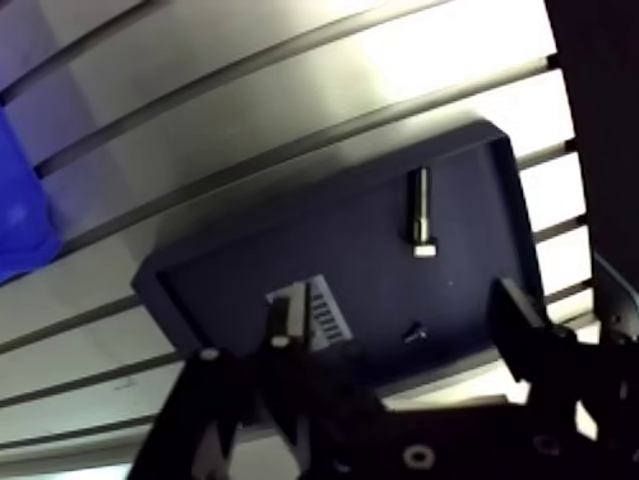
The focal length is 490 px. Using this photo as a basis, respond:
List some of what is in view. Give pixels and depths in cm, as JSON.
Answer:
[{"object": "tray", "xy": [287, 255], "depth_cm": 27.3}]

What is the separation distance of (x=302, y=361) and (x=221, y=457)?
0.105ft

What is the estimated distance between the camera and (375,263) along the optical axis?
0.901 feet

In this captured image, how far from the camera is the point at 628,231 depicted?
1350mm

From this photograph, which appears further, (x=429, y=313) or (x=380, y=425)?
(x=429, y=313)

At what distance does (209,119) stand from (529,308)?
178 millimetres

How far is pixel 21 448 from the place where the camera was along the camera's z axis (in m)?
0.38

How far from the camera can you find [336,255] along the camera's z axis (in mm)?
273

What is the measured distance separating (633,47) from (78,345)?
1.44 metres

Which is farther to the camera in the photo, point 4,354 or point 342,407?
point 4,354

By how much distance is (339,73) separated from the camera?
0.23 m

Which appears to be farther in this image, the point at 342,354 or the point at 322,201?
the point at 342,354

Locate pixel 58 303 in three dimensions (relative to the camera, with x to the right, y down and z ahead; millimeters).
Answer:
(-176, 42, 295)

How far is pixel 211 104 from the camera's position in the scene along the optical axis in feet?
0.79

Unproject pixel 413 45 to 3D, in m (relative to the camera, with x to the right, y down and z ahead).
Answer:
(0.047, -0.096, 0.226)

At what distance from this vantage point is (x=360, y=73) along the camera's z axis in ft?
0.76

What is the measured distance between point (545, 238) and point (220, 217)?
0.639ft

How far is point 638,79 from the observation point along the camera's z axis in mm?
1125
